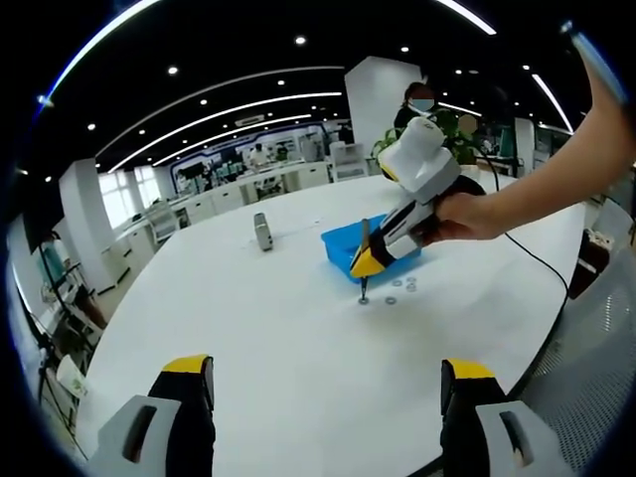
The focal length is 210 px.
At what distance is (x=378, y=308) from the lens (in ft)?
0.92

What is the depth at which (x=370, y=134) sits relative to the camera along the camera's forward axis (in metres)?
3.03

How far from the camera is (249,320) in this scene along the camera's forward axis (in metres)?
0.29

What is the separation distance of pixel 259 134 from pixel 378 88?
3511 millimetres

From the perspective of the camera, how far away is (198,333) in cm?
27.4

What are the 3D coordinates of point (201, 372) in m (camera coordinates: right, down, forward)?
(-0.060, 0.053, 0.074)

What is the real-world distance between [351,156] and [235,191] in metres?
1.64

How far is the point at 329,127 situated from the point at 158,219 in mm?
4675

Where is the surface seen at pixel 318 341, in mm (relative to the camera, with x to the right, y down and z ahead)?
(-14, 103, 246)

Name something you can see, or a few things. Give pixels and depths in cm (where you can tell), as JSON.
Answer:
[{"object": "tweezers", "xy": [364, 286], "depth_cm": 30.0}, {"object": "cable", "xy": [548, 264]}, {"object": "container", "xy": [343, 248]}, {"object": "washers", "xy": [393, 299], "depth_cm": 28.8}]

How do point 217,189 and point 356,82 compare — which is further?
point 356,82

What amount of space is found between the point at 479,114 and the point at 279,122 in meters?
5.42

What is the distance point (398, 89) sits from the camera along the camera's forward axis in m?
2.19

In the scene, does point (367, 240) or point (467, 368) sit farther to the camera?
point (367, 240)

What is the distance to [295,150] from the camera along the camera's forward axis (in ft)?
16.25

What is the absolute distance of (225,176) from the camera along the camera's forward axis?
467.1 cm

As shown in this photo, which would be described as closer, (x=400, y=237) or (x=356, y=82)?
(x=400, y=237)

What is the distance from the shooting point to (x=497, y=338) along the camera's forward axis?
18.4cm
